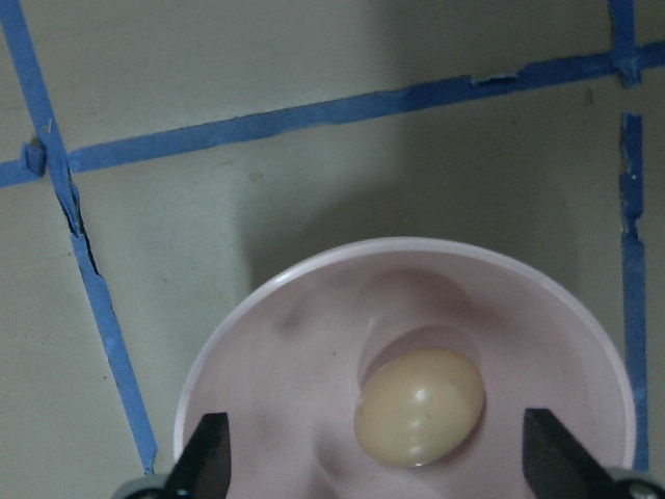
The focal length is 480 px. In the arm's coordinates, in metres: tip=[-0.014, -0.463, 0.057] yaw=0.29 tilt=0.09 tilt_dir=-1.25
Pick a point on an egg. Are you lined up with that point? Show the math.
Egg: at (421, 404)
Going straight down, the gripper lands at: (363, 349)
Error right in the picture ≈ 0.021 m
Error up in the picture ≈ -0.009 m
Picture right, in the arm's axes = (cos(yaw), sin(yaw)) = (cos(0.29), sin(0.29)) = (0.958, 0.286)
Picture up, in the arm's axes = (-sin(yaw), cos(yaw)) = (-0.286, 0.958)
Move = error right * picture right + error up * picture up = 0.021 * (0.958, 0.286) + (-0.009) * (-0.286, 0.958) = (0.023, -0.003) m
Goal = tip + move = (-0.014, -0.463) + (0.023, -0.003) = (0.009, -0.466) m
Length of the move = sqrt(0.023^2 + (-0.003)^2) = 0.023 m
Lined up (within 0.02 m)? 0.023 >= 0.02, so no
